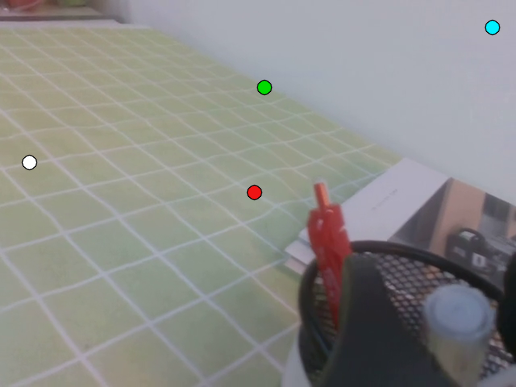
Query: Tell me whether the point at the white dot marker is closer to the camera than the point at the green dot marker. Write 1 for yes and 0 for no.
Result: 1
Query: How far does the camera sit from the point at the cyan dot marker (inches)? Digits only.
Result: 18.7
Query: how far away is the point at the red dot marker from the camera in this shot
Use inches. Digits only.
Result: 16.7
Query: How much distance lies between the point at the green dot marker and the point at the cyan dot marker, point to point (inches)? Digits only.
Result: 11.9
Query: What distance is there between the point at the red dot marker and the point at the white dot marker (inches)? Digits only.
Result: 7.2
